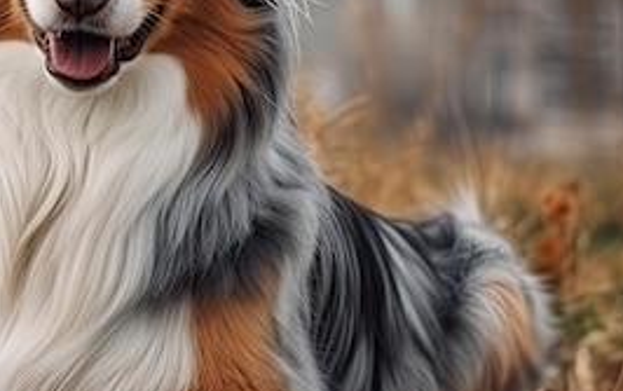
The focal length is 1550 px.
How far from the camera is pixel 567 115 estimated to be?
12.3 m

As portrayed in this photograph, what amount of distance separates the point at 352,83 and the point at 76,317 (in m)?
5.46

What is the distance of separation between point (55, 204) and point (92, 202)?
77 mm

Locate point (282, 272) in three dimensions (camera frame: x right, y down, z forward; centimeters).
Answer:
(-6, 15, 305)

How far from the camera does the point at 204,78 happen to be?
3.05m

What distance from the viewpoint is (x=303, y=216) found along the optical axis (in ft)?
10.4

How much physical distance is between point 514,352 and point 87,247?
1469 millimetres

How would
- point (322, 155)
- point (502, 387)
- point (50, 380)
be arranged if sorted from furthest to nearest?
point (322, 155) → point (502, 387) → point (50, 380)

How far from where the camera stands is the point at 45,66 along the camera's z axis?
2.96 metres

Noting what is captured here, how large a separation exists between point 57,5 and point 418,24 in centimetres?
1180

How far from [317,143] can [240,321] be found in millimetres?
2322

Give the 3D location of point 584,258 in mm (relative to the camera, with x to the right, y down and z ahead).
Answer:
(1174, 270, 6783)

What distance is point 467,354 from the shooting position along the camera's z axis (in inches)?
155

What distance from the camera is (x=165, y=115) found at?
3024mm

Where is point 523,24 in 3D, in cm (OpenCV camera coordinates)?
(170, -137, 1250)

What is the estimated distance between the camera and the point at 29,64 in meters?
3.01

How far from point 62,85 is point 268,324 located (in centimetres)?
60

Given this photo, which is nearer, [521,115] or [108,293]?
[108,293]

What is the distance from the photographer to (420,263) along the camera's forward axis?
4.03 m

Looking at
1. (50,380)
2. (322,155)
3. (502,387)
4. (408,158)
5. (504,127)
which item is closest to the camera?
(50,380)

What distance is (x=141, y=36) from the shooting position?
297 cm

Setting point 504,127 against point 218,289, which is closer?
point 218,289
